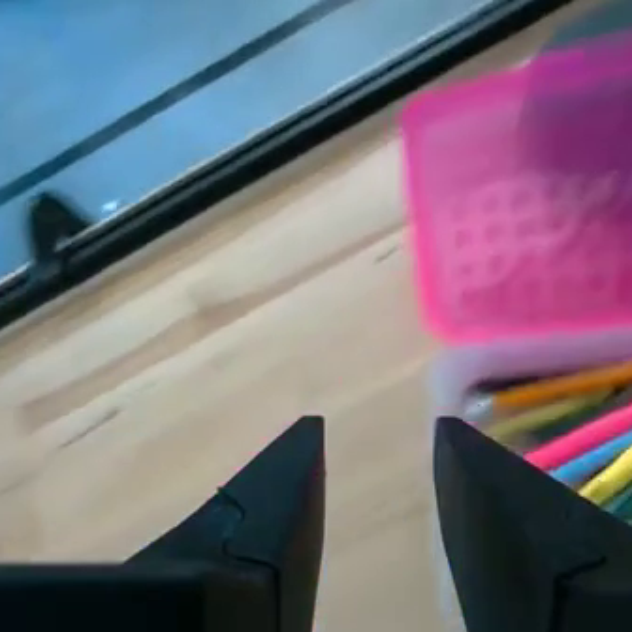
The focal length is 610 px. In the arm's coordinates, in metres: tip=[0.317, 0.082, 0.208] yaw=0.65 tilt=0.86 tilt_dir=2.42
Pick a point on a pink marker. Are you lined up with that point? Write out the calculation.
Pink marker: at (625, 422)
Spot straight below the gripper: (454, 583)
Gap right in the picture ≈ 0.085 m
Gap up in the picture ≈ 0.066 m
Picture right, in the arm's axes = (cos(yaw), sin(yaw)) = (cos(0.65), sin(0.65)) = (0.796, 0.605)
Picture up, in the arm's axes = (-sin(yaw), cos(yaw)) = (-0.605, 0.796)
Move = gap right * picture right + gap up * picture up = 0.085 * (0.796, 0.605) + 0.066 * (-0.605, 0.796) = (0.028, 0.104) m
New position = tip + move = (0.317, 0.082) + (0.028, 0.104) = (0.345, 0.186) m
Distance to move = sqrt(0.028^2 + 0.104^2) = 0.108 m
Lined up (within 0.02 m)? 0.108 >= 0.02, so no
